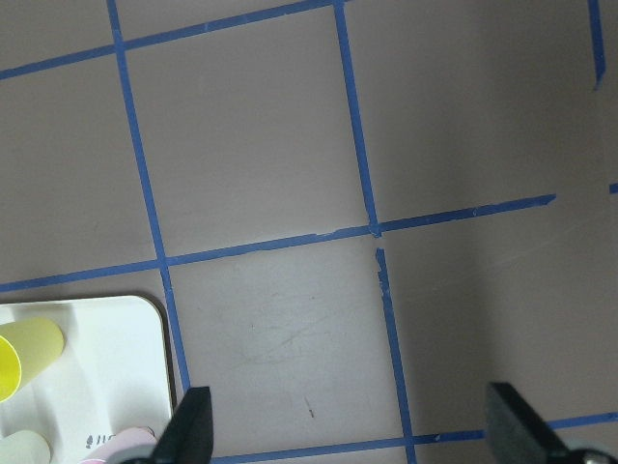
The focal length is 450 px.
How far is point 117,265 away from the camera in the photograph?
0.511 m

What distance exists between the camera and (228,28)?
47.4 cm

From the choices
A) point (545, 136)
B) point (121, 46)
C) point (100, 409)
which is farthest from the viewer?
point (100, 409)

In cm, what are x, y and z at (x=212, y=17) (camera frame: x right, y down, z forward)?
(-10.5, -22.9, 47.4)

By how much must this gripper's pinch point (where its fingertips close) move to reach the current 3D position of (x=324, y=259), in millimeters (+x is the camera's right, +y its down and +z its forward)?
(2, -30, 327)

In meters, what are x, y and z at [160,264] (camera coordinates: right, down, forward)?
(-0.170, 0.034, 0.506)

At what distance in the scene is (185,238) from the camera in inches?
19.68

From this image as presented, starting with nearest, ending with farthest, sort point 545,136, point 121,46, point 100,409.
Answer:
point 545,136, point 121,46, point 100,409

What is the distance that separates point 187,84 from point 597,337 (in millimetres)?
510

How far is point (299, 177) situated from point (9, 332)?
0.339 m

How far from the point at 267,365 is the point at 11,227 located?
339 millimetres

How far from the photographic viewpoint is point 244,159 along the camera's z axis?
48.5 centimetres

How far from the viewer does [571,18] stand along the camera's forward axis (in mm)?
440

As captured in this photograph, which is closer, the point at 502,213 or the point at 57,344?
the point at 502,213

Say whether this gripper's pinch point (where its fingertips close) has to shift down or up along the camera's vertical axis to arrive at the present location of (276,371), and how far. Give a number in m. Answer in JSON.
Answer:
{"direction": "down", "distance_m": 0.097}

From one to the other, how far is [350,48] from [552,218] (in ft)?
0.894

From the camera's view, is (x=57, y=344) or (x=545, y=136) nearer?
(x=545, y=136)

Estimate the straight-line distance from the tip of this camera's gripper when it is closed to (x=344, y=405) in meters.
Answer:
0.366

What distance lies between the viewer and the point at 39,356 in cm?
47.7

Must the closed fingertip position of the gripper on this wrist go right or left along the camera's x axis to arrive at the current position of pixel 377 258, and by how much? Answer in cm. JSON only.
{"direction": "right", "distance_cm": 5.8}

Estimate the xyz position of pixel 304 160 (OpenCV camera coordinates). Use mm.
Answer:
(-8, -78, 479)

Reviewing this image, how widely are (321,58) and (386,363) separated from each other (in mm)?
334

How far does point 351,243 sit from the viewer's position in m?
0.482

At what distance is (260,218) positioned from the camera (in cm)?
49.0

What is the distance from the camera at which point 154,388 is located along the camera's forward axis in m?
0.516

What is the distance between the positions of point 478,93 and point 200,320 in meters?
0.385
